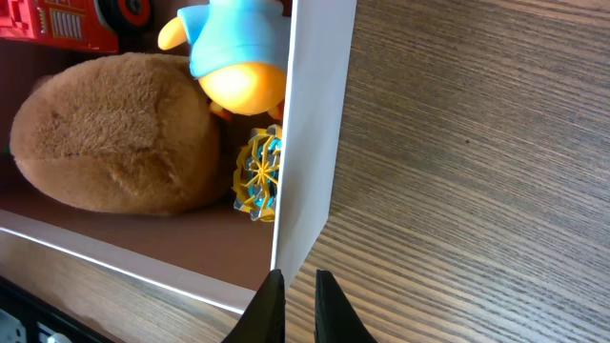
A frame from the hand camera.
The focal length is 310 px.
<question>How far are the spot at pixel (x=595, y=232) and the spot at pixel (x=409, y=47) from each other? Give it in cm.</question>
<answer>13.0 centimeters</answer>
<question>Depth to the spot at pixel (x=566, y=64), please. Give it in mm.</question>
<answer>138 millimeters</answer>
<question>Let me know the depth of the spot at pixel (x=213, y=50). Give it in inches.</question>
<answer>5.4 inches</answer>
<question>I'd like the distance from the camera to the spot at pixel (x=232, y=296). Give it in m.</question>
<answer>0.113 meters</answer>
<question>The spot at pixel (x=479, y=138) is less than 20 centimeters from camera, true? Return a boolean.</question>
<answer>true</answer>
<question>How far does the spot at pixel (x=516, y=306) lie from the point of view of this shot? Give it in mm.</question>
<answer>172 millimeters</answer>
